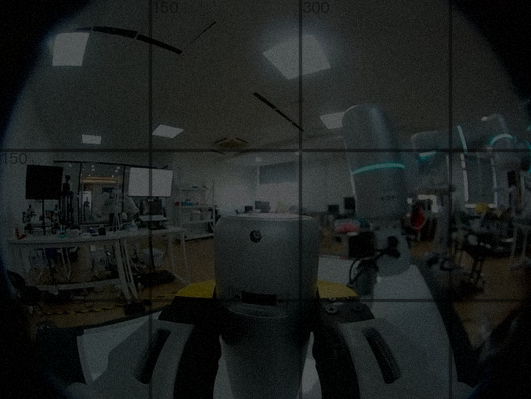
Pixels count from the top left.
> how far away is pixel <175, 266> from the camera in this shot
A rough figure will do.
2.5 m
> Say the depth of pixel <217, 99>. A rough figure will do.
2.3 m
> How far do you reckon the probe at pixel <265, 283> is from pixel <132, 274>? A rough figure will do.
2.7 m
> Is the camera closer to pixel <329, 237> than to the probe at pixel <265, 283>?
no
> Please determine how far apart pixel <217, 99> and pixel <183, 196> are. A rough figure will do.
3.2 m
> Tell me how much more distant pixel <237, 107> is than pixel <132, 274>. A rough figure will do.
0.8 m
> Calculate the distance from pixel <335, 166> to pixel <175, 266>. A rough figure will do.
4.9 m
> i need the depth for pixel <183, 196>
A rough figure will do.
4.6 m
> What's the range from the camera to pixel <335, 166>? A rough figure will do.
5.0 m
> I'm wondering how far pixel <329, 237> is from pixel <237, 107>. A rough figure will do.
3.6 m
